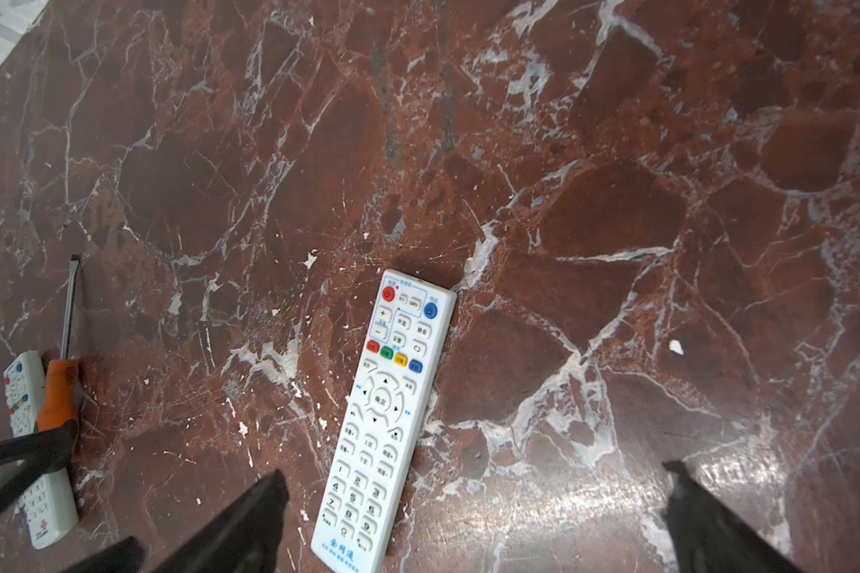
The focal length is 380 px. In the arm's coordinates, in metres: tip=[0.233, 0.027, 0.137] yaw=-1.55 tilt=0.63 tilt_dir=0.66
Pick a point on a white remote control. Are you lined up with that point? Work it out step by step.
White remote control: at (411, 316)
Where the gripper would land if lowered vertically: (559, 376)
Offset right in the image ≈ -0.085 m
Offset up in the image ≈ 0.031 m
Image right, in the arm's axes = (cos(yaw), sin(yaw)) = (cos(-1.55), sin(-1.55)) = (0.021, -1.000)
Image up, in the arm's axes = (-sin(yaw), cos(yaw)) = (1.000, 0.021)
Move = offset right * image right + offset up * image up = -0.085 * (0.021, -1.000) + 0.031 * (1.000, 0.021) = (0.029, 0.086) m
Goal = tip + move = (0.233, 0.027) + (0.029, 0.086) = (0.262, 0.113) m
Length of the move = sqrt(0.029^2 + 0.086^2) = 0.091 m
Lined up (within 0.02 m)? 0.091 >= 0.02, so no
